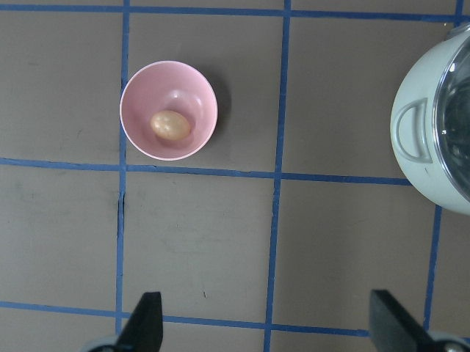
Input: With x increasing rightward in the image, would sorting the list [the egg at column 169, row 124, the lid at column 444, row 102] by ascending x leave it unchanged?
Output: Yes
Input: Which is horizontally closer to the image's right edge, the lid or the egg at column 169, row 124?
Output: The lid
